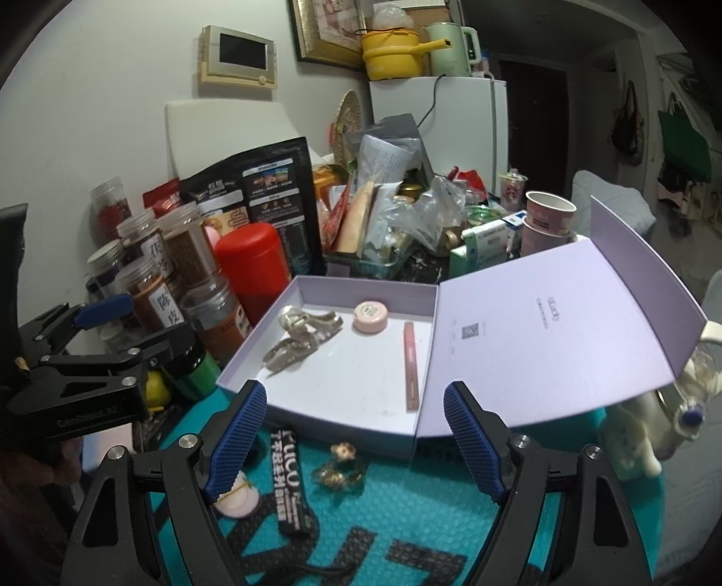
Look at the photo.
<question>point (573, 236) vs point (170, 240), which is further away</question>
<answer>Looks like point (573, 236).</answer>
<question>point (158, 506) vs point (329, 259), which is further away</question>
<answer>Looks like point (329, 259).</answer>
<question>point (159, 342) vs point (140, 354), which is further away</question>
<answer>Looks like point (159, 342).</answer>
